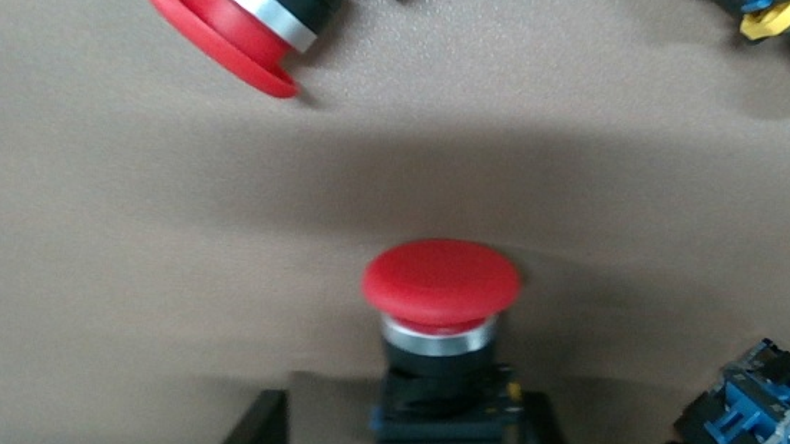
the red button at [438, 285] offset from fingertips: right: 0.01 metres, up: 0.05 metres and back: 0.02 metres
